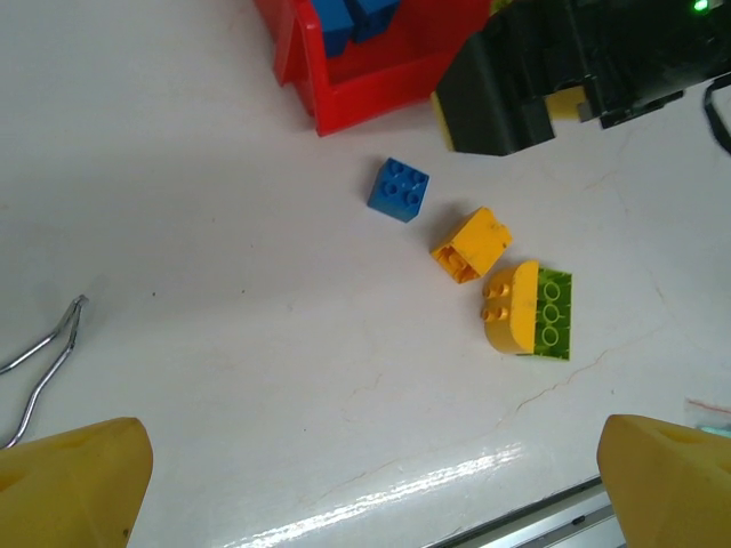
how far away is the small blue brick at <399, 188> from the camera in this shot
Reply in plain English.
The camera's distance to the small blue brick at <399, 188> comes out to 29.6 centimeters.
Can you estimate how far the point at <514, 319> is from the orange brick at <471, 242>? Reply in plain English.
Straight-line distance, the orange brick at <471, 242> to the point at <514, 319>: 5.7 centimeters.
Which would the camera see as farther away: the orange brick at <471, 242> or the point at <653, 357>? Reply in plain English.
Of the orange brick at <471, 242> and the point at <653, 357>, the more distant from the viewpoint is the point at <653, 357>.
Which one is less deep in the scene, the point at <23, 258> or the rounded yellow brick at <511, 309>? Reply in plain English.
Measured from the camera, the closer of the point at <23, 258> and the rounded yellow brick at <511, 309> is the point at <23, 258>.
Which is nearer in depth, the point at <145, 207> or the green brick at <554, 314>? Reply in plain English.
Comparing the point at <145, 207> with the green brick at <554, 314>, the nearer to the camera is the point at <145, 207>.
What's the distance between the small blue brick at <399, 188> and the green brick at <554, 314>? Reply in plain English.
distance from the small blue brick at <399, 188> to the green brick at <554, 314> is roughly 14.1 centimeters
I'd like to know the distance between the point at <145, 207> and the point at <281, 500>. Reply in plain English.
Measured in 3D, the distance from the point at <145, 207> to the point at <281, 500> is 19.1 centimeters.
